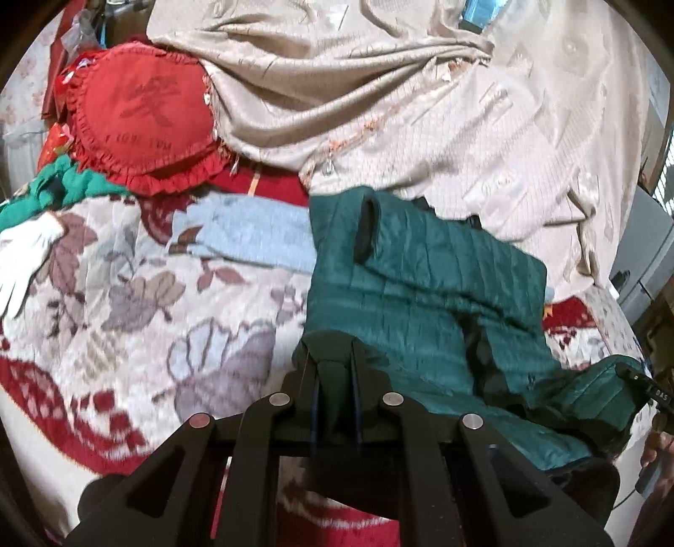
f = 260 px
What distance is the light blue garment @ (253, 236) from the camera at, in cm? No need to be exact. 37 centimeters
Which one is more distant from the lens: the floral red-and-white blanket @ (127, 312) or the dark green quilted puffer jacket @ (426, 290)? The dark green quilted puffer jacket
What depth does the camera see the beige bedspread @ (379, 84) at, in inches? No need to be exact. 15 inches
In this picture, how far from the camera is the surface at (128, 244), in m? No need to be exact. 0.30 meters
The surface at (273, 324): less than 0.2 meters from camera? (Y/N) N
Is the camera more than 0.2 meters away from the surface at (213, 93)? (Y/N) Y
